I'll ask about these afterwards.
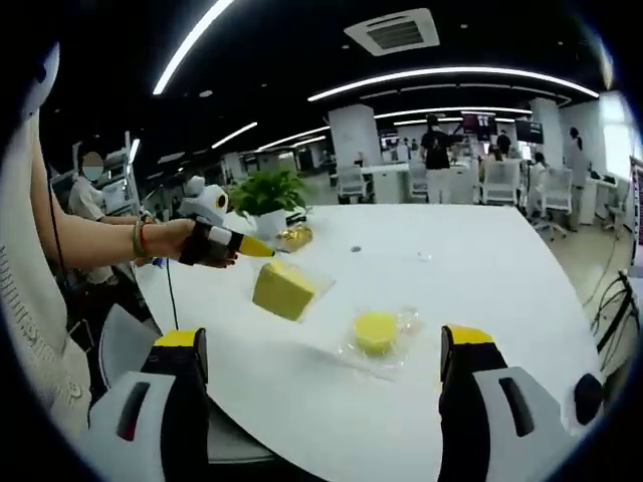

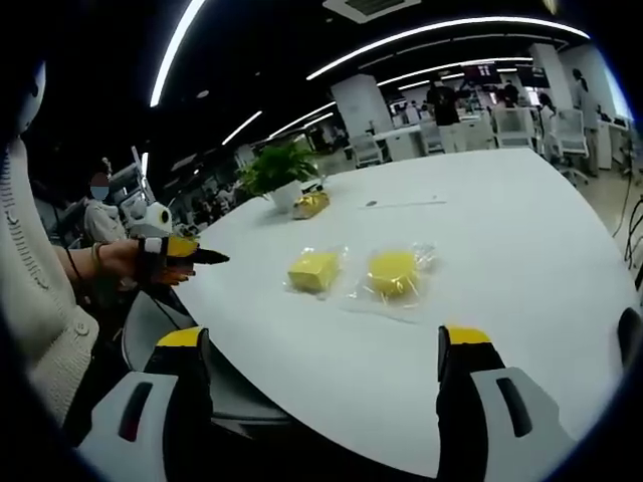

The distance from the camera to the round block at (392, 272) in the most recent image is 0.309 metres.
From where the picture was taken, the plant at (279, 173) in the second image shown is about 0.897 metres away.
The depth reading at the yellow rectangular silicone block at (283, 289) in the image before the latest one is 0.290 metres.
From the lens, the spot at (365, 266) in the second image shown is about 0.412 metres away.
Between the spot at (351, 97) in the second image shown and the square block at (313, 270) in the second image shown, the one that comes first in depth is the square block at (313, 270) in the second image shown.
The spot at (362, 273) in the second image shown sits 0.397 metres from the camera.
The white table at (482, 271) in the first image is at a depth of 0.430 metres.
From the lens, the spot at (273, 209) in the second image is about 1.229 metres away.
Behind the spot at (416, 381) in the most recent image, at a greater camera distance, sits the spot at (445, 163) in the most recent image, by 0.616 metres.
